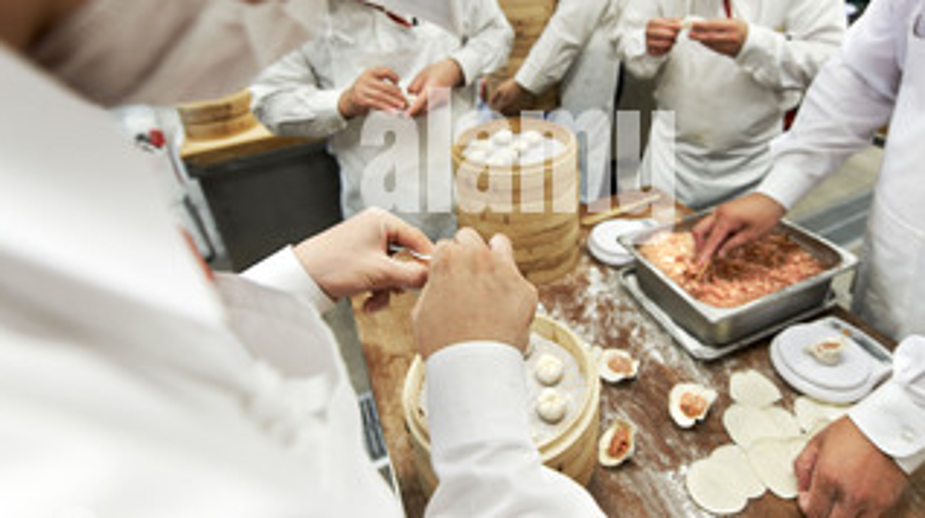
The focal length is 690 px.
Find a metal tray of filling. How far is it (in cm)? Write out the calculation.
Location: (749, 312)
Edge pixels: (641, 289), (856, 266)
Apparent size = √((856 − 641)² + (289 − 266)²) = 216 px
Physical size ≈ 27.3 cm
Distance from the camera = focal length × physical size ÷ apparent size = 690 × 27.3 ÷ 216 = 87.2 cm
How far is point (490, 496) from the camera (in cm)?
44.1
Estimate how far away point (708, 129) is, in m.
1.498
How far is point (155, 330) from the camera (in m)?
0.306
